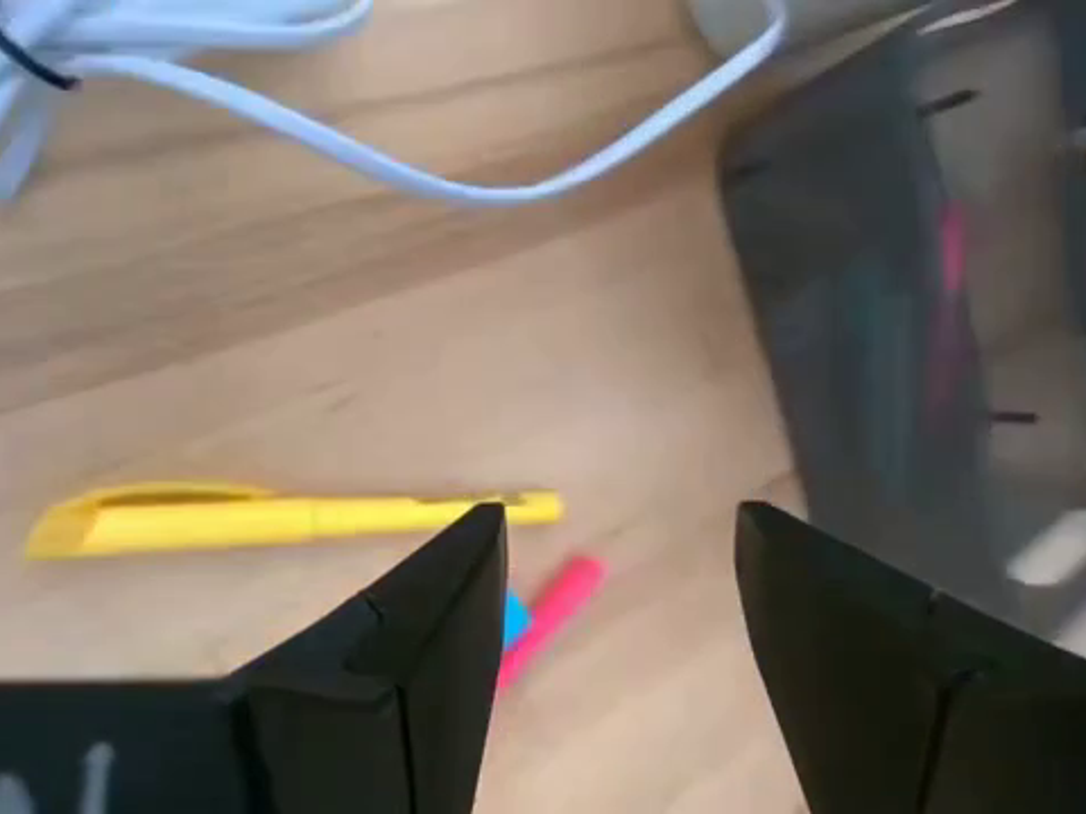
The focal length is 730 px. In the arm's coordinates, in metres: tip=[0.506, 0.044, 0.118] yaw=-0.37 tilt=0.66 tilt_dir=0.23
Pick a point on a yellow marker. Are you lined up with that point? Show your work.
Yellow marker: at (150, 518)
Where the gripper would land if lowered vertically: (376, 484)
Error right in the image ≈ -0.057 m
Error up in the image ≈ -0.005 m
Image right, in the arm's axes = (cos(yaw), sin(yaw)) = (cos(-0.37), sin(-0.37)) = (0.932, -0.362)
Image up, in the arm's axes = (-sin(yaw), cos(yaw)) = (0.362, 0.932)
Move = error right · image right + error up · image up = -0.057 · (0.932, -0.362) + (-0.005) · (0.362, 0.932) = (-0.055, 0.016) m
Goal = tip + move = (0.506, 0.044) + (-0.055, 0.016) = (0.451, 0.060) m
Length of the move = √((-0.055)² + 0.016²) = 0.057 m
Lined up (within 0.02 m)? 0.057 ≥ 0.02, so no
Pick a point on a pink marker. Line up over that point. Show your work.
Pink marker: at (571, 589)
Where the gripper would land if lowered vertically: (376, 484)
Error right in the image ≈ 0.060 m
Error up in the image ≈ -0.036 m
Image right, in the arm's axes = (cos(yaw), sin(yaw)) = (cos(-0.37), sin(-0.37)) = (0.932, -0.362)
Image up, in the arm's axes = (-sin(yaw), cos(yaw)) = (0.362, 0.932)
Move = error right · image right + error up · image up = 0.060 · (0.932, -0.362) + (-0.036) · (0.362, 0.932) = (0.043, -0.055) m
Goal = tip + move = (0.506, 0.044) + (0.043, -0.055) = (0.549, -0.011) m
Length of the move = √(0.043² + (-0.055)²) = 0.070 m
Lined up before moving (within 0.02 m)? 0.070 ≥ 0.02, so no
